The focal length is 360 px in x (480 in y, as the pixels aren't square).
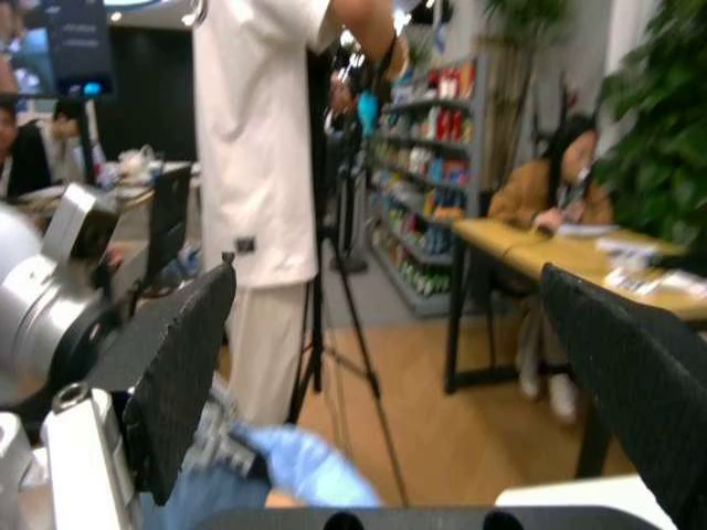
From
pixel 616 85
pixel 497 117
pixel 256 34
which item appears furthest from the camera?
pixel 497 117

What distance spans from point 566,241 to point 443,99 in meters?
1.392

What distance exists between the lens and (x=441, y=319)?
8.993 feet

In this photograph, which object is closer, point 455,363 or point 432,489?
point 432,489

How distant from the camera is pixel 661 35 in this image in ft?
6.553

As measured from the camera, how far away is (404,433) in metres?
1.726

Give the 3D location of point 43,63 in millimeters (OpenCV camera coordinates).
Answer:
(-1333, -662, 1539)

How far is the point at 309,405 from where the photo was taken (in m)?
1.891

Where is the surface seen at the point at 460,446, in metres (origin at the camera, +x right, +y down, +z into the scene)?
(0.512, 0.630, 1.670)

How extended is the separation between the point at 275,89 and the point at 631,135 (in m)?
2.329

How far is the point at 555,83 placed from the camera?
3.048 metres

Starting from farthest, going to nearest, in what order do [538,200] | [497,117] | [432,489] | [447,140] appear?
[497,117], [447,140], [538,200], [432,489]

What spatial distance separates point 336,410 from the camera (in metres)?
1.867

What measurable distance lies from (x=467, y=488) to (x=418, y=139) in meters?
2.181

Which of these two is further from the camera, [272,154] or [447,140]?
[447,140]

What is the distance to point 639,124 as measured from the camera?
6.918 feet

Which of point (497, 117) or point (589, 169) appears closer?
point (589, 169)

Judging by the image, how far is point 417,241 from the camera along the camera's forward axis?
3.044 meters

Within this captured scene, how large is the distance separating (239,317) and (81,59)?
54.80 inches

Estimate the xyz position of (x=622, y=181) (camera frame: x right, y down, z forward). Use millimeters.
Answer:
(1705, -401, 2225)

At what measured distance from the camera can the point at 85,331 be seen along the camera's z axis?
10.72 inches

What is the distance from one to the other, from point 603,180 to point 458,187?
90.3 centimetres

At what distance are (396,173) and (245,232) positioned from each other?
3.260m
